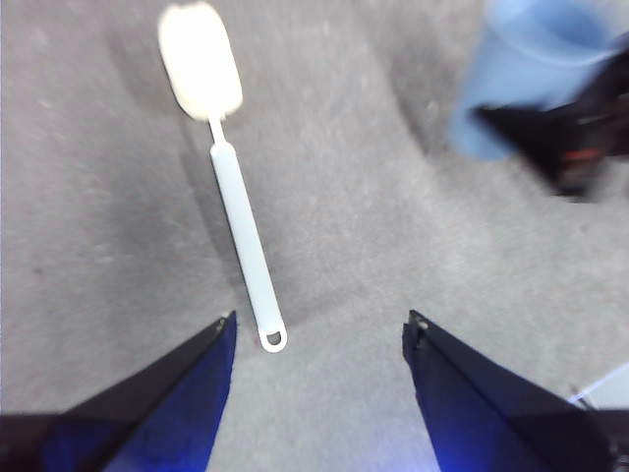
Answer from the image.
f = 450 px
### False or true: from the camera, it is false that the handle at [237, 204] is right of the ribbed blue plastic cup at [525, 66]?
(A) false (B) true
(B)

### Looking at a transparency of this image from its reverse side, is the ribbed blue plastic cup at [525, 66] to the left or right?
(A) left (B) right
(A)

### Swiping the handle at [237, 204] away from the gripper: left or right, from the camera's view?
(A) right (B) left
(B)

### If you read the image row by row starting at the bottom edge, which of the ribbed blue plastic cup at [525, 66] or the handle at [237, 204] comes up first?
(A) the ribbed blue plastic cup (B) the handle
(B)

